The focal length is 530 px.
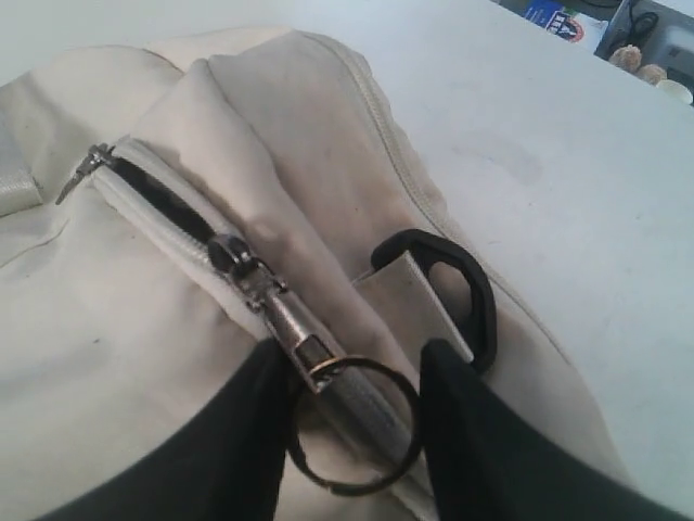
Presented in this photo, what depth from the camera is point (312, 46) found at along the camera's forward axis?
6.92 inches

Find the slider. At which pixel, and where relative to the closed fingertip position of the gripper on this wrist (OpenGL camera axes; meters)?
(234, 255), offset (-0.026, 0.028, 0.002)

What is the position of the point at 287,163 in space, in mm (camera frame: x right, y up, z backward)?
(-16, 20, -147)

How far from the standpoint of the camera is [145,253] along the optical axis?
0.13m

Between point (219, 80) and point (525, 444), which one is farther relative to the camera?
point (219, 80)

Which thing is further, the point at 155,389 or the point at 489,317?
the point at 489,317

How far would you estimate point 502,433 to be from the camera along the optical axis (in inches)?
2.99

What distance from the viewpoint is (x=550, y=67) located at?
0.42 metres

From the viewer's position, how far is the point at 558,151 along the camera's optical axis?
1.203ft

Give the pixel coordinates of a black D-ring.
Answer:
(477, 294)

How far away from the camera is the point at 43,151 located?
212 millimetres

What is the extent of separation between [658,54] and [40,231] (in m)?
1.63

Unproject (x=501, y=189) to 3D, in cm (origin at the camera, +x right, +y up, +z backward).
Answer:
(10.0, 3.0, -34.4)

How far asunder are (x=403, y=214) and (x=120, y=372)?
95 millimetres

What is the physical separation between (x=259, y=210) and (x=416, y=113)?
10.80 inches

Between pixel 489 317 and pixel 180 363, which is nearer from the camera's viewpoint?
pixel 180 363

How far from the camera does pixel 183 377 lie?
0.380ft

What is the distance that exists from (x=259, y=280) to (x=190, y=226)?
0.077 feet

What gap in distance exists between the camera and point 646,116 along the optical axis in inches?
15.50
